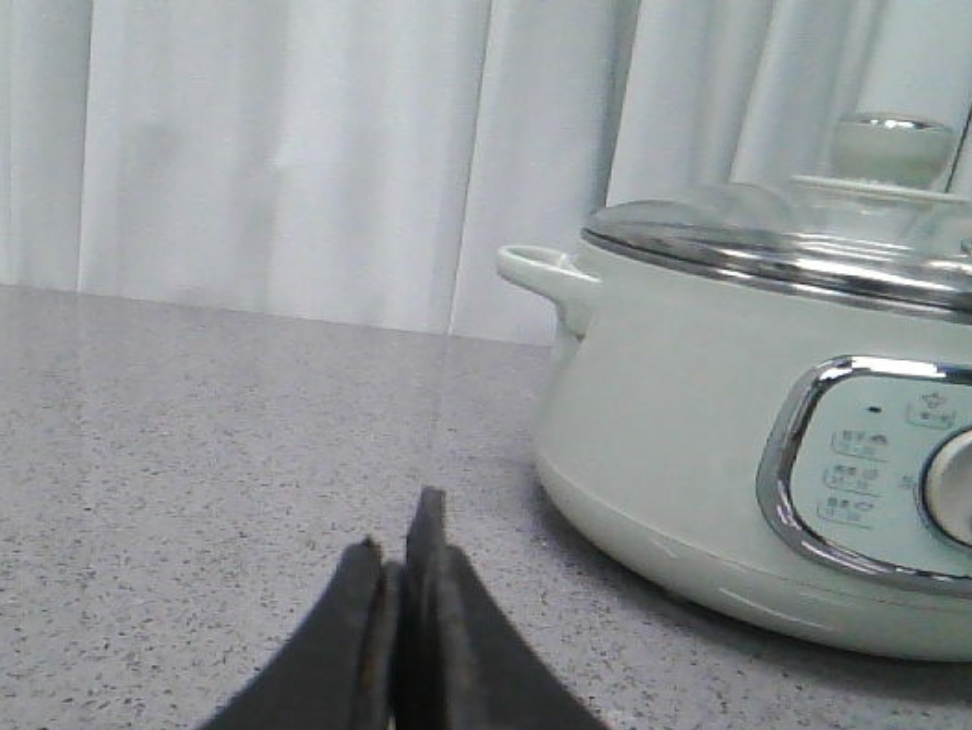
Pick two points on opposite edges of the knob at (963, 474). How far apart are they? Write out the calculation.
Physical size ≈ 3.6 cm
Edges: (963, 431), (963, 544)
Size in the image = 544 - 431 = 113 px
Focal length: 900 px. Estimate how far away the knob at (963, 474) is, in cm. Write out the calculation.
Distance from the camera = focal length × physical size / size in the image = 900 × 3.6 / 113 = 28.7 cm
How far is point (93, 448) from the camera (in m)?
0.452
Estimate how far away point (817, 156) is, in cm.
75.9
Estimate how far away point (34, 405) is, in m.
0.501
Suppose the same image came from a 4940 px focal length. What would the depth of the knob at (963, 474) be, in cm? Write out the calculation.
Distance from the camera = focal length × physical size / size in the image = 4940 × 3.6 / 113 = 157.4 cm
